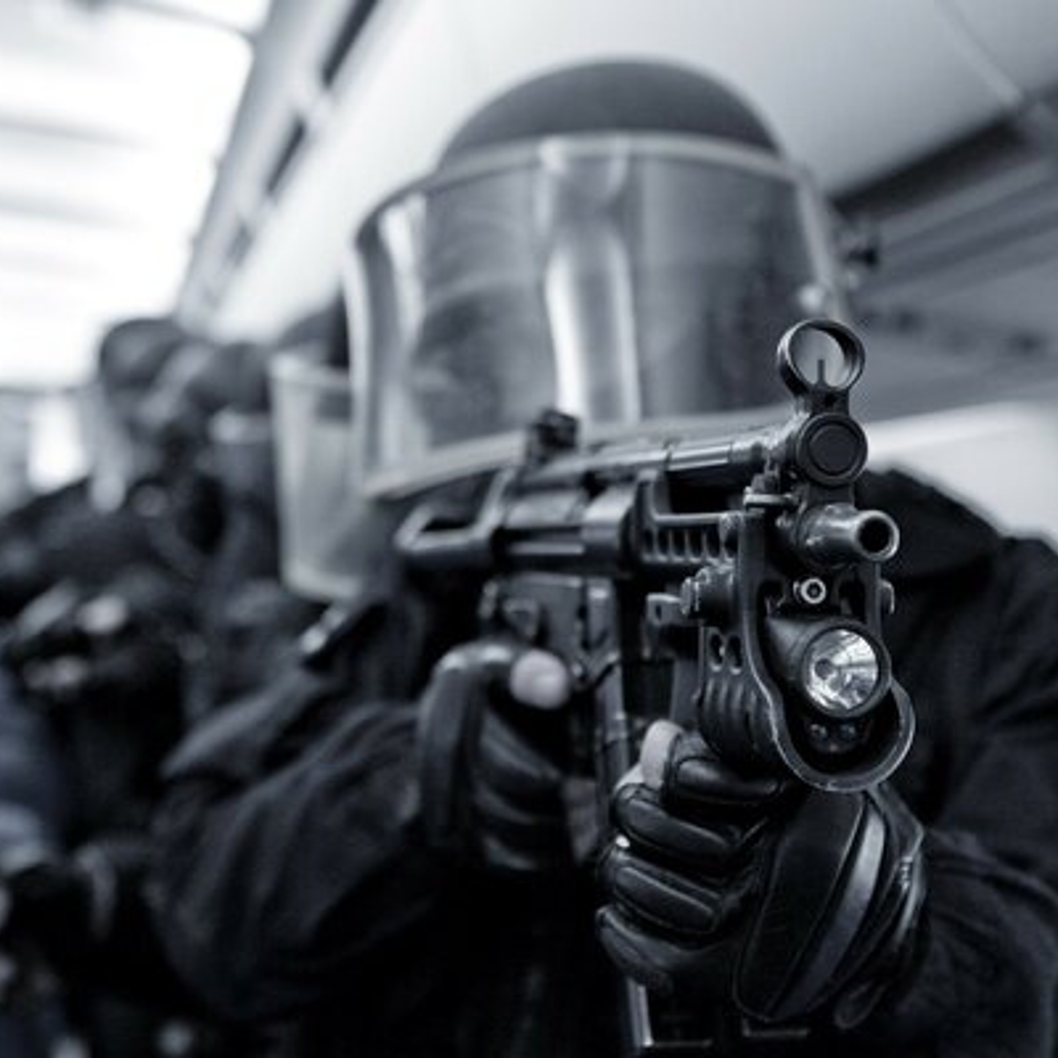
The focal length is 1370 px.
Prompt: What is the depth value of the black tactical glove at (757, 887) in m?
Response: 0.503 metres.

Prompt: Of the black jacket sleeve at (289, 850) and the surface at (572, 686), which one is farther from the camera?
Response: The black jacket sleeve at (289, 850).

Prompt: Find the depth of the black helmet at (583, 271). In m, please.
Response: 0.783 metres.

